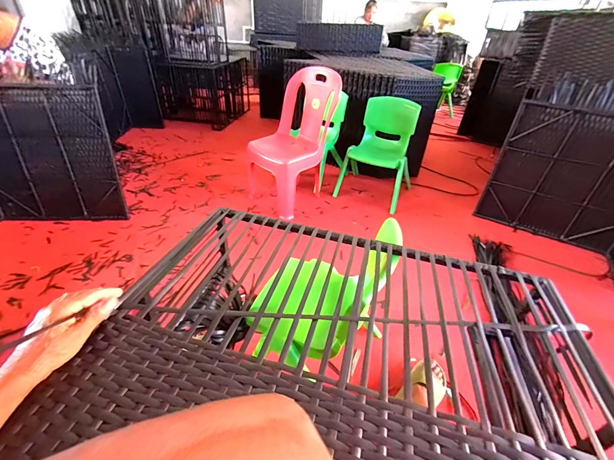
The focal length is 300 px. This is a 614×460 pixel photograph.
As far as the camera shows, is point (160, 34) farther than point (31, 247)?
Yes

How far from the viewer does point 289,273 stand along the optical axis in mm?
918

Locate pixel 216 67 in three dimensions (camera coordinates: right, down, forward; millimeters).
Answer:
(-761, -1369, 2524)

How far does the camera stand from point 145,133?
8.247 ft

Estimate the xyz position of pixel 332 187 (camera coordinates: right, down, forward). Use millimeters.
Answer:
(150, -256, 1792)

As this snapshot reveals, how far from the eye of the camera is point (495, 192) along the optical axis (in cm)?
155.5

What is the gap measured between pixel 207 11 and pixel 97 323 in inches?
105.97

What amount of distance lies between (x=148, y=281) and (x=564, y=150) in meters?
1.68

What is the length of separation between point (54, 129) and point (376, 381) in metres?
1.64

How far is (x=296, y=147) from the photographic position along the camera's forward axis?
66.10 inches

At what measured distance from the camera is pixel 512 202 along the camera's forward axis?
59.92 inches

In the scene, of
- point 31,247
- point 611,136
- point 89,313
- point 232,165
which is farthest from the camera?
point 232,165

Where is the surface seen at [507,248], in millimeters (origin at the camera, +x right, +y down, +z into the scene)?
(955, 89, 1435)

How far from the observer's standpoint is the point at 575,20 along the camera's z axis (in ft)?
4.17

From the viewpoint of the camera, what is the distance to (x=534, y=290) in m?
0.55

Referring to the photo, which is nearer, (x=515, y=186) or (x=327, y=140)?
(x=515, y=186)

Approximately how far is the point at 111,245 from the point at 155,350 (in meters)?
1.20

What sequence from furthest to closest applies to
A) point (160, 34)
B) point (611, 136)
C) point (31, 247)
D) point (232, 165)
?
point (160, 34), point (232, 165), point (31, 247), point (611, 136)

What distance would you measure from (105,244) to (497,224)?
1.92 metres

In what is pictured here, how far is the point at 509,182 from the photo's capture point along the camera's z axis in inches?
59.01

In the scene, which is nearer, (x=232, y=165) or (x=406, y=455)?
(x=406, y=455)

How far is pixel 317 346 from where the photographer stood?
29.34 inches

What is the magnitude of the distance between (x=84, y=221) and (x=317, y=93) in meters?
1.34
